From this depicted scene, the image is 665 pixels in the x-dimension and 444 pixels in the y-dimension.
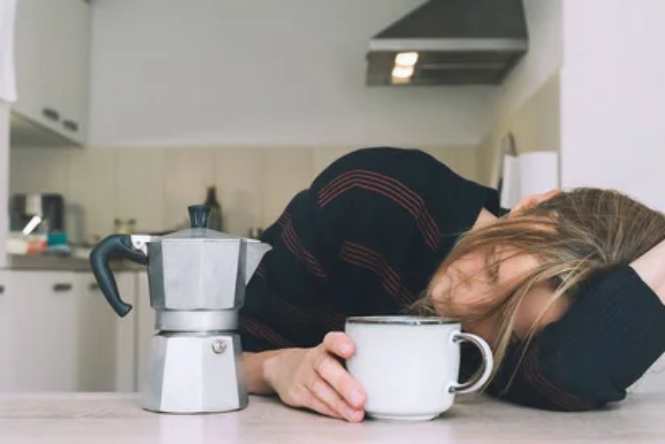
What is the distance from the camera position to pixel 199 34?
379 cm

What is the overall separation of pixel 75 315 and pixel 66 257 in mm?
195

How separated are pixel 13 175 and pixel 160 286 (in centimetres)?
314

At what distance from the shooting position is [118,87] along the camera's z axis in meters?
3.80

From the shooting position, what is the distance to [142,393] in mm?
869

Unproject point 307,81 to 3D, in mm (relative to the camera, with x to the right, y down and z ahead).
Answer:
(-98, -548, 3757)

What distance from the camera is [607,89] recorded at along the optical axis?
2.03 meters

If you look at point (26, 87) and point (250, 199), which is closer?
point (26, 87)

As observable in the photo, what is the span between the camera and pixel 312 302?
1.13 metres

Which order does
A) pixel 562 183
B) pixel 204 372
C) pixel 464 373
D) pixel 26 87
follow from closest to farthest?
pixel 204 372 → pixel 464 373 → pixel 562 183 → pixel 26 87

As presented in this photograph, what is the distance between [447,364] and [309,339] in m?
0.40

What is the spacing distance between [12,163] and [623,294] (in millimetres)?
3314

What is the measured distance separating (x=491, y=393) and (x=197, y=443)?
1.24ft

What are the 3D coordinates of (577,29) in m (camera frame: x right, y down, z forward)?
(0.53, -0.41, 2.06)

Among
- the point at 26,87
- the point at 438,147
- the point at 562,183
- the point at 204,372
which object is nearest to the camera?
the point at 204,372

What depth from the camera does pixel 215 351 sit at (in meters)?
0.85

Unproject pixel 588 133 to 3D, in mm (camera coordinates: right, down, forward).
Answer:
(543, -188, 2040)

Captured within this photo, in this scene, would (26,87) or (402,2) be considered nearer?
(26,87)

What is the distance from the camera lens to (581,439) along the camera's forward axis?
706 millimetres

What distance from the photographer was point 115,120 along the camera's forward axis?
3.79 metres

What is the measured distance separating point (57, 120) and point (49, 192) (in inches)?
19.4

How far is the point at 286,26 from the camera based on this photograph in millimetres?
3775

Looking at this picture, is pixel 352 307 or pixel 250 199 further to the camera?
pixel 250 199
